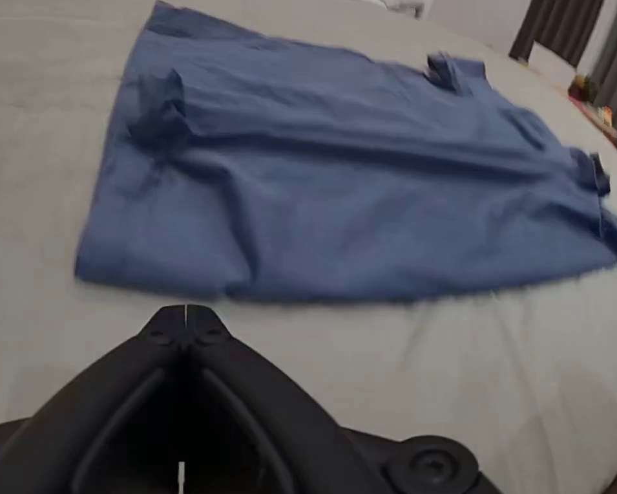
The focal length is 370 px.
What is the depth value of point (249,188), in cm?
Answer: 23.0cm
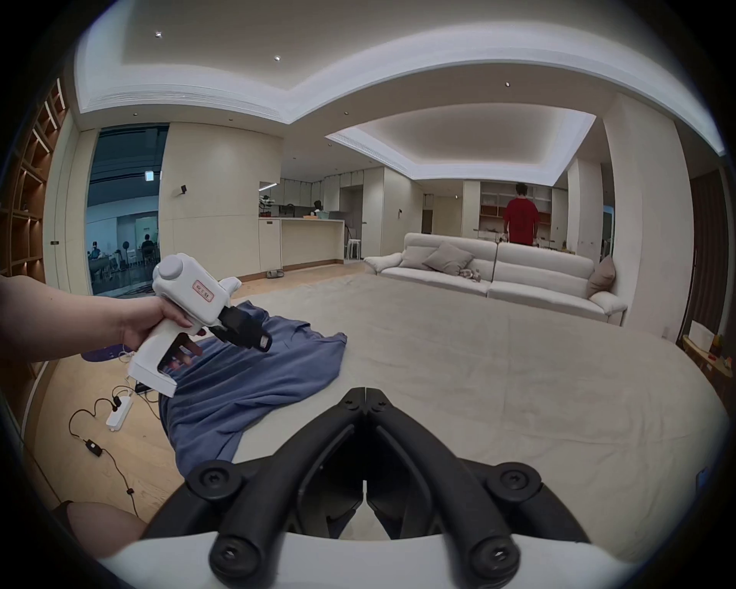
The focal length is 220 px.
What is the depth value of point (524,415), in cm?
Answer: 26.1cm
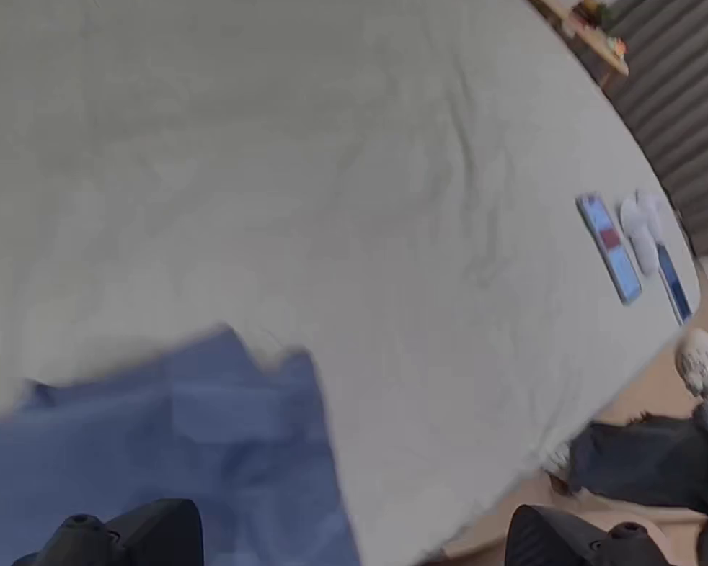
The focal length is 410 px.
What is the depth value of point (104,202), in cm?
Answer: 24.5cm
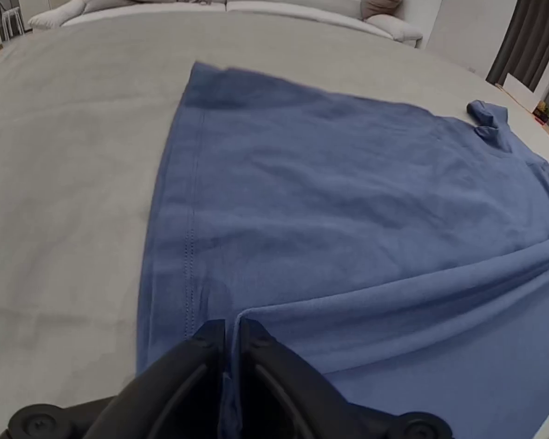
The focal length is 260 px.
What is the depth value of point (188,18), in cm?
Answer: 47.1cm
